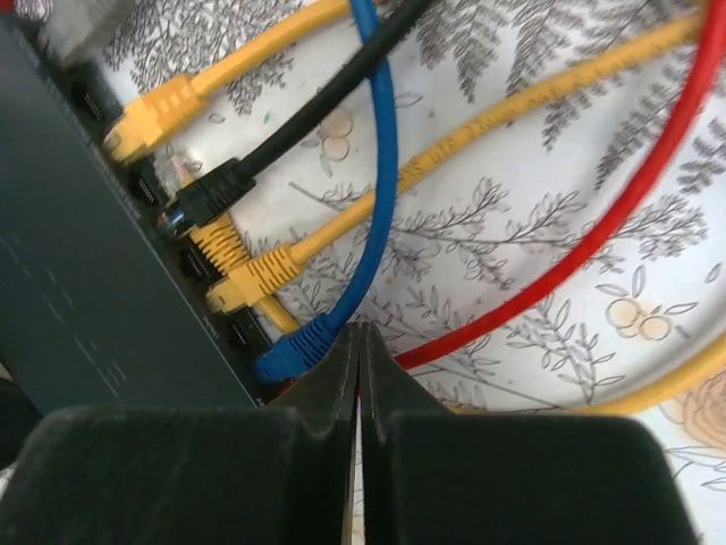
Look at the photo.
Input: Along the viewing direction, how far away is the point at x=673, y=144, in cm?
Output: Approximately 11 cm.
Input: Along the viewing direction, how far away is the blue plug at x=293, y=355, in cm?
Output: Approximately 15 cm.
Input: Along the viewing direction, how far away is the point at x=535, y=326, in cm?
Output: Approximately 14 cm.
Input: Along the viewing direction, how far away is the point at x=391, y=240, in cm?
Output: Approximately 14 cm.
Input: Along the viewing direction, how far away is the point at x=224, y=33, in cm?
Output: Approximately 14 cm.
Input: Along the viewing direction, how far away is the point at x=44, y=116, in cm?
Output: Approximately 13 cm.
